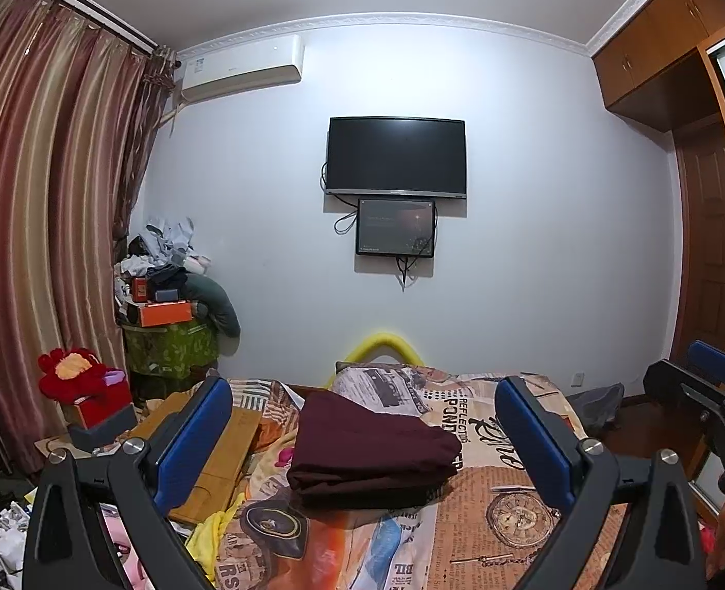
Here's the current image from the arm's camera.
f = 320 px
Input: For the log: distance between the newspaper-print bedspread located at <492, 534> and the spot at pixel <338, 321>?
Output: 143 cm
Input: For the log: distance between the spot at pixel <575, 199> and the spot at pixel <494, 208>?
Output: 55 cm
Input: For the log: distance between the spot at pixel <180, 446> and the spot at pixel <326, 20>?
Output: 224 cm
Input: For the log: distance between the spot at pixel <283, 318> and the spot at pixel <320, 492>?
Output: 141 cm
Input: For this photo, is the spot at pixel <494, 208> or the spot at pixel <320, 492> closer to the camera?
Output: the spot at pixel <320, 492>
